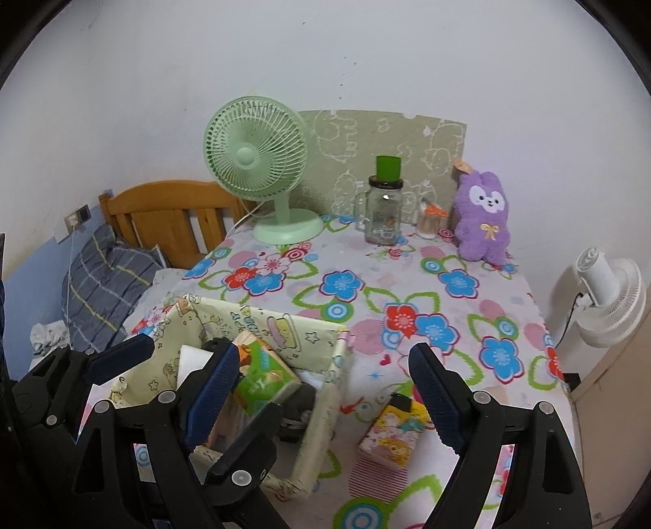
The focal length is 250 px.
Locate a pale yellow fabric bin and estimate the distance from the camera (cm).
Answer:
[326, 391], 17.2 cm

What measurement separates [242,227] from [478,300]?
573mm

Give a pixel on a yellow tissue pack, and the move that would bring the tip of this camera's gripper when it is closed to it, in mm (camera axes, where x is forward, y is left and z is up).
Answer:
(392, 436), offset (70, -65, -113)

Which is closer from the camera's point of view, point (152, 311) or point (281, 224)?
point (152, 311)

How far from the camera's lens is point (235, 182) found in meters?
0.43

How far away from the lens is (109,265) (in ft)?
2.53

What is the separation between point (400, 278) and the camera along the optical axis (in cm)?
42.9

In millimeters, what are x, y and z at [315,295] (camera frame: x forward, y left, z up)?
(403, 12, -27)

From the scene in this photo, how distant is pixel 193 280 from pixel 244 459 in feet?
1.46

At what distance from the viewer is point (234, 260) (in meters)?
0.50

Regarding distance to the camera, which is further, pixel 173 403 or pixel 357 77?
pixel 357 77

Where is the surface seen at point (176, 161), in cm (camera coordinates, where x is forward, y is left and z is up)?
(67.1, 49.4, 39.5)

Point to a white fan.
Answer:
[610, 301]

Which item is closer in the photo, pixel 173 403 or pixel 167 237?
pixel 173 403

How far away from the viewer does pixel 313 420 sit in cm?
15.3

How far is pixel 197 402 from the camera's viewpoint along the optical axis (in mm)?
68

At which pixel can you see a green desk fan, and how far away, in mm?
[261, 163], 397 mm

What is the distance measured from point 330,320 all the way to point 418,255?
250mm

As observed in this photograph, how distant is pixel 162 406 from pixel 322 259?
0.44 m

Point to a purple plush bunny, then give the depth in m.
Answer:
(483, 216), 0.432 m

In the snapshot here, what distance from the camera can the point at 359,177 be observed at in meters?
0.59

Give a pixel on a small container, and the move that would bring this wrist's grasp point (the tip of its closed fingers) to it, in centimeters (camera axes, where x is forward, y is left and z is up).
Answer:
(429,222), offset (38.9, -23.6, 16.4)

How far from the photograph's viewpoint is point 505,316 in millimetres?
336
